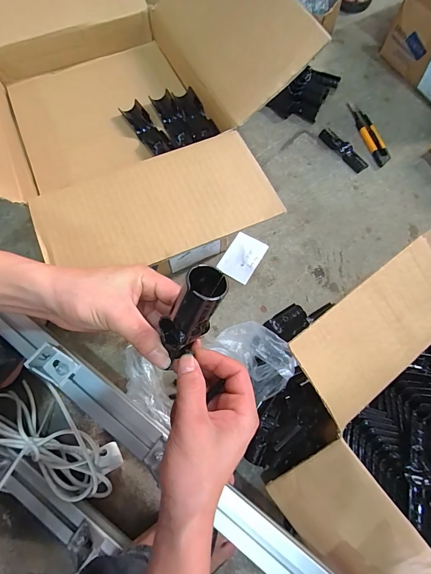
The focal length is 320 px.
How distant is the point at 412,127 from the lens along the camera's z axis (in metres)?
0.753

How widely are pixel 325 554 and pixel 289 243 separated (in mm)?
492

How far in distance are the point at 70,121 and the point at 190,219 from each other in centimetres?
31.6

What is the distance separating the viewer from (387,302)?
1.382 ft

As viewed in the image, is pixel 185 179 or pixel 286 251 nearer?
pixel 185 179

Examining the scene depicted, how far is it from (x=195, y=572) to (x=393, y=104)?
0.949 m

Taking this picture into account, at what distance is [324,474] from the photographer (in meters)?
0.409

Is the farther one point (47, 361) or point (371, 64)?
point (371, 64)

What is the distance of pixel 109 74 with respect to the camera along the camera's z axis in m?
0.551

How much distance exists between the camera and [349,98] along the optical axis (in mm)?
779

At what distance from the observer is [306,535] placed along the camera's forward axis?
1.378 feet

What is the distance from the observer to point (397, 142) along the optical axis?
0.734 m

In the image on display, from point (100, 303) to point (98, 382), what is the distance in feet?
0.651

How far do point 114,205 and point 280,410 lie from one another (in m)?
0.378

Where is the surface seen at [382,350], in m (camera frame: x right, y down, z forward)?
(0.214, 0.081, 0.413)

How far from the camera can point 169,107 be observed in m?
0.494

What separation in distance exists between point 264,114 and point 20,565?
3.094 ft

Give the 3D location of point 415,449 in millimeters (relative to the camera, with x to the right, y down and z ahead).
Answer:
(278, 226, 447)

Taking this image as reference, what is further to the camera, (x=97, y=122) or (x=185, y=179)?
(x=97, y=122)

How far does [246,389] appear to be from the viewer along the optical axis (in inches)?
10.81

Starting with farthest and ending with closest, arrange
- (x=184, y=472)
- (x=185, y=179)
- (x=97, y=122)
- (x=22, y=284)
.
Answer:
(x=97, y=122)
(x=185, y=179)
(x=22, y=284)
(x=184, y=472)

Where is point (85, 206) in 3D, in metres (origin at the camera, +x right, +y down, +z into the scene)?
(-0.144, -0.090, 0.358)

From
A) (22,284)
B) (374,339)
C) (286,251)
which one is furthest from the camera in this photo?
(286,251)
